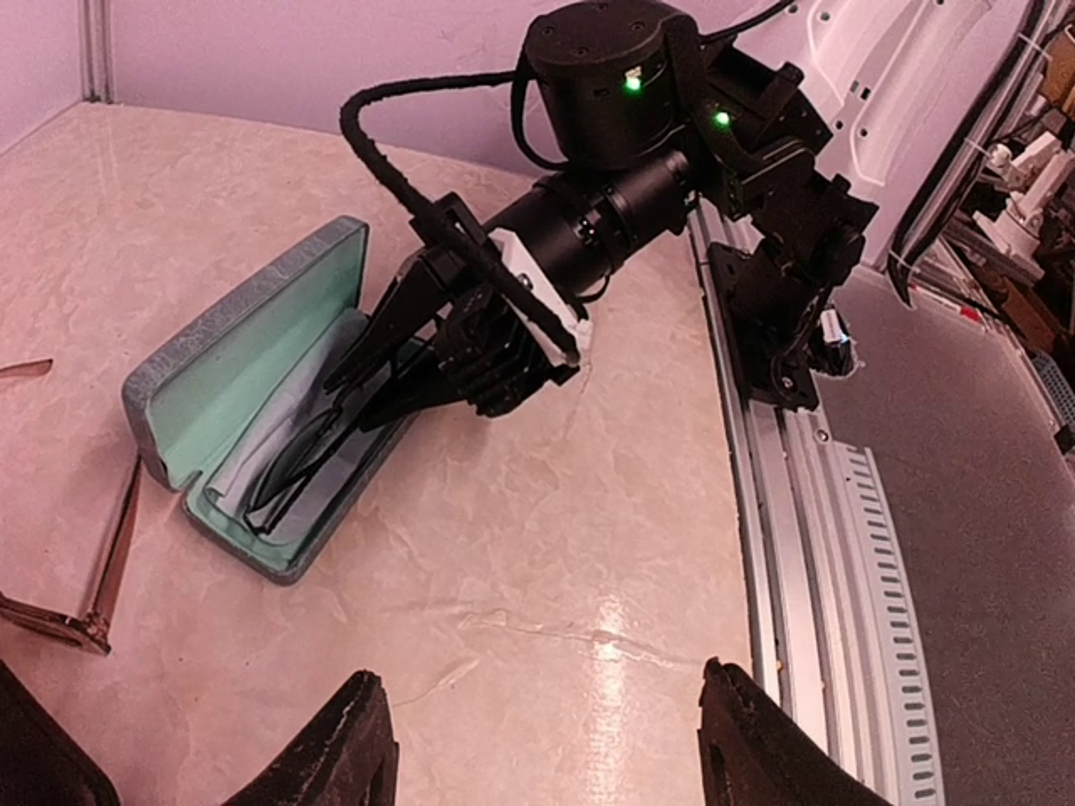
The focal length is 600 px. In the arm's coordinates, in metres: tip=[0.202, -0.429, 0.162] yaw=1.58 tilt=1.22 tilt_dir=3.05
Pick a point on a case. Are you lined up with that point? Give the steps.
Case: at (195, 395)
Spot straight below the gripper: (452, 785)
Offset right in the picture ≈ -0.127 m
Offset up in the picture ≈ 0.129 m
Picture right, in the arm's axes = (cos(yaw), sin(yaw)) = (cos(1.58), sin(1.58)) = (-0.009, 1.000)
Picture up, in the arm's axes = (-sin(yaw), cos(yaw)) = (-1.000, -0.009)
Move = offset right * picture right + offset up * picture up = -0.127 * (-0.009, 1.000) + 0.129 * (-1.000, -0.009) = (-0.128, -0.128) m
Goal = tip + move = (0.202, -0.429) + (-0.128, -0.128) = (0.074, -0.557) m
Distance to move = sqrt((-0.128)^2 + (-0.128)^2) = 0.181 m
Lined up (within 0.02 m)? 0.181 >= 0.02, so no
